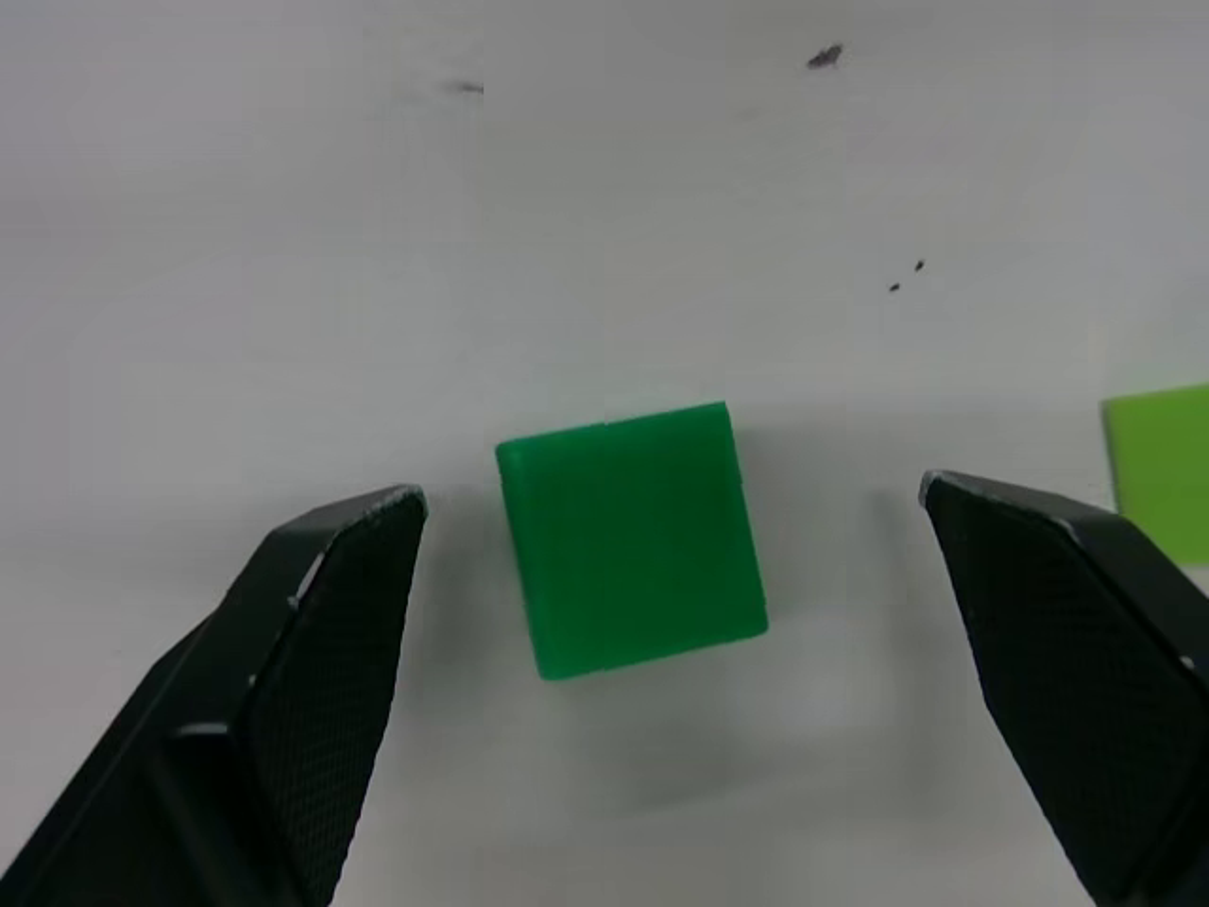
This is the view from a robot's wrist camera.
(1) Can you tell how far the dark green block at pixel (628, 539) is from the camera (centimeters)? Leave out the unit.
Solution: 8.9
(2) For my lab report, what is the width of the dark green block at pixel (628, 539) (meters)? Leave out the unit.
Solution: 0.029
